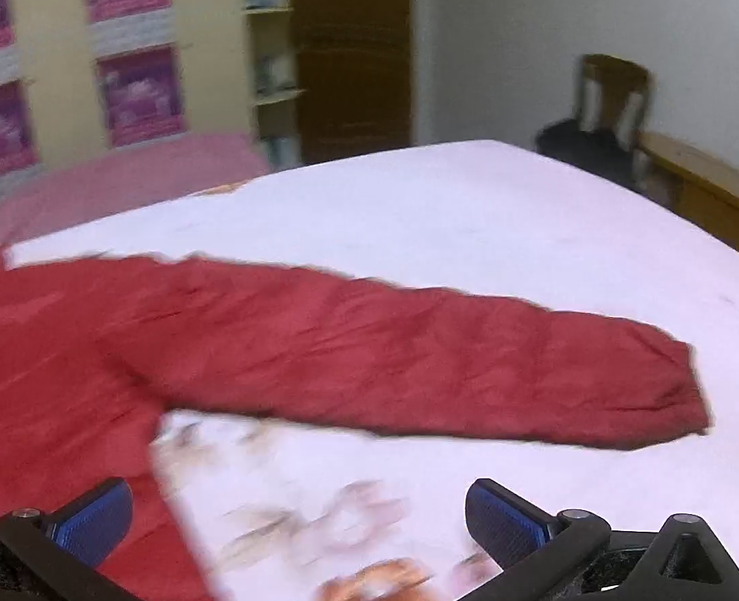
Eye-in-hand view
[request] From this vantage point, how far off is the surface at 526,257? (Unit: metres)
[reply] 0.469 metres
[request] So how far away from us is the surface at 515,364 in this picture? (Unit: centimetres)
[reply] 30.6 centimetres
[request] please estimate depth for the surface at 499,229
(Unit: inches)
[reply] 20.6 inches
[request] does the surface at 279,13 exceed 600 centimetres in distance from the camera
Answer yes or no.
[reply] no
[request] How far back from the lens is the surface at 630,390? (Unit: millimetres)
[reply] 291 millimetres
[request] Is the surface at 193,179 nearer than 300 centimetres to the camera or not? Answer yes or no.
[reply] yes
